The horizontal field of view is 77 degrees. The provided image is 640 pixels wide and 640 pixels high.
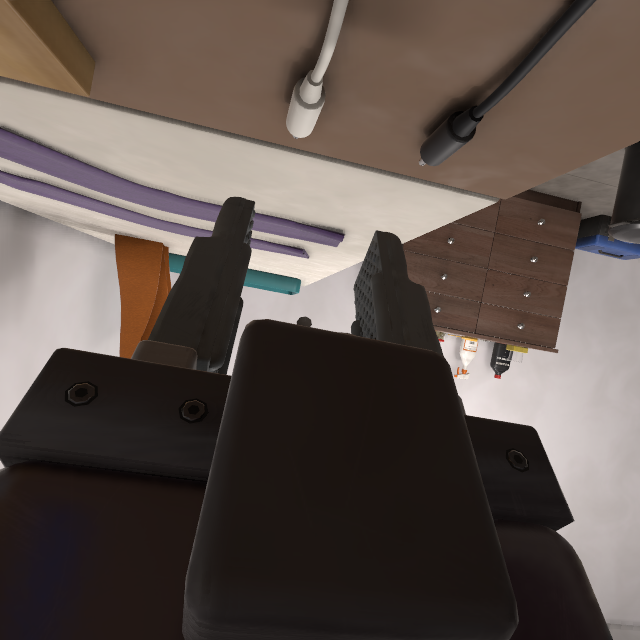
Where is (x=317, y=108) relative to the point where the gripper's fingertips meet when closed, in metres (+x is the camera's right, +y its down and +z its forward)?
(0.003, -0.049, -0.008)

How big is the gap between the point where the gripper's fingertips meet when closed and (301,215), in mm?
219

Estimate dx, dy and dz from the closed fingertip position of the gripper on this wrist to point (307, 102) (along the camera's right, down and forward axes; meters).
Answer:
(0.000, -0.050, -0.010)

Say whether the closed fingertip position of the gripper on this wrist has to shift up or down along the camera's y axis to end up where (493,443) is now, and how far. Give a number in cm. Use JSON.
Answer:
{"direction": "down", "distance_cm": 5.3}

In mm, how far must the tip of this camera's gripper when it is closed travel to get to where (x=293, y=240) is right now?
360

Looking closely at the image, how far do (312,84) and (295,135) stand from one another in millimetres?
35

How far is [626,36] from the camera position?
4.03 inches

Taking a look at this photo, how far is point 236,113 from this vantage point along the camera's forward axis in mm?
186

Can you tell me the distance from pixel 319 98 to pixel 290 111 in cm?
1.6

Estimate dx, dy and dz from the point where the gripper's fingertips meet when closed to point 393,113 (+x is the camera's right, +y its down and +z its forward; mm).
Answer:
(34, -54, 5)

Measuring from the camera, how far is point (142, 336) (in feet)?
2.759

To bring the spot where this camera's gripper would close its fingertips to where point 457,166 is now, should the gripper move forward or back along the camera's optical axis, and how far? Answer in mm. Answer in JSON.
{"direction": "forward", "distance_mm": 43}

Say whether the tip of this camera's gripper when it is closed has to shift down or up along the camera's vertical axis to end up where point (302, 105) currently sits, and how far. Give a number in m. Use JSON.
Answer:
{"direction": "up", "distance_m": 0.049}

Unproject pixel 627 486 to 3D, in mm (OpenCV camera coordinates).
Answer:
(2200, 1191, 2866)

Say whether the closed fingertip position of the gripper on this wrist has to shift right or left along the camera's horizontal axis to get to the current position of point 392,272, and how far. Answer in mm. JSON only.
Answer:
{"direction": "right", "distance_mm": 28}

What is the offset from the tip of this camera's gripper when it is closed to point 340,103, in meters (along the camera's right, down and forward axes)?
(0.013, -0.058, 0.005)

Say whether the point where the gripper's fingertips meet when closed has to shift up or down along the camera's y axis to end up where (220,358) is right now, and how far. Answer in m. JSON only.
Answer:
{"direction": "down", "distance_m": 0.037}

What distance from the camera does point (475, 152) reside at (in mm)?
180

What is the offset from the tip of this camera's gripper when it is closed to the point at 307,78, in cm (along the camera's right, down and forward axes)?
(0.0, -5.3, -2.0)
